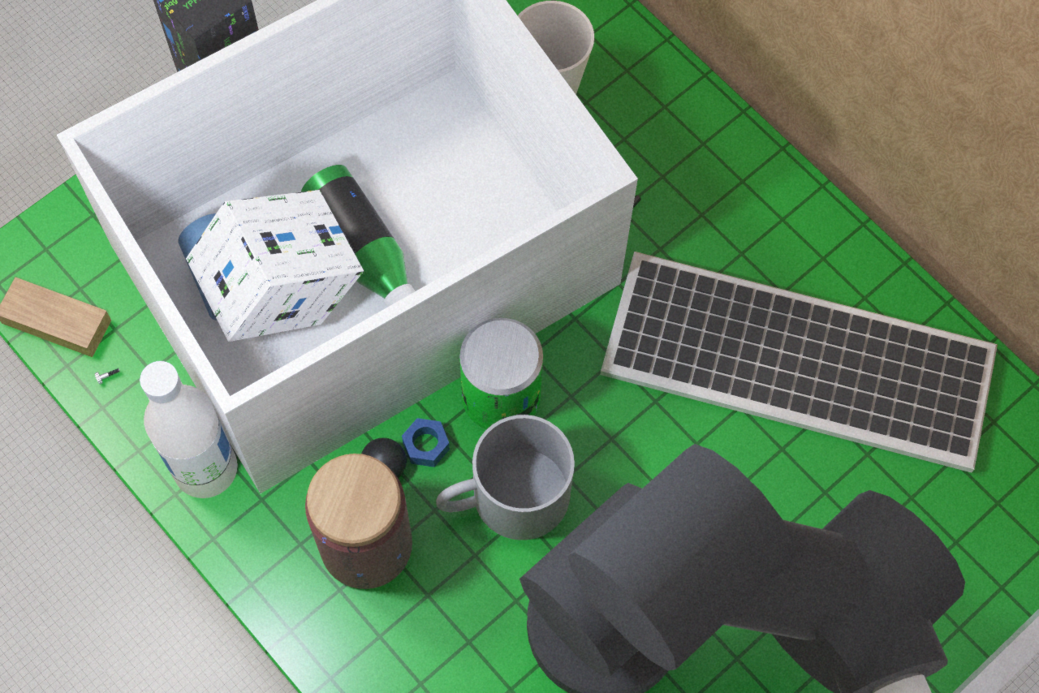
1. what is distance of the jar at <359, 521> to the camera
Options: 9.3 ft | 4.6 ft
4.6 ft
2. Given the point at <155, 40> and the block at <53, 316>, return the one closer to the camera.
Options: the point at <155, 40> | the block at <53, 316>
the block at <53, 316>
3. In this picture, how far from the camera is the bottle at <187, 432>?
Options: 4.7 ft | 3.1 ft | 2.1 ft
4.7 ft
4. Which one's nearer, the point at <685, 456> or the point at <232, 467>?
Options: the point at <232, 467> | the point at <685, 456>
the point at <685, 456>
5. The keyboard at <801, 361>: less than 2 ft from camera?
Options: Yes | No
No
6. Estimate the distance between the camera and the point at <473, 129>.
Options: 9.6 ft | 5.6 ft
5.6 ft
7. How much distance lies between the point at <685, 456> and the jar at <359, 521>, point to point?
Options: 0.3 ft | 0.1 ft | 1.1 ft | 0.5 ft
1.1 ft
8. Compute the depth of the point at <159, 213> in camera coordinates.
Options: 2.7 ft | 5.4 ft
5.4 ft
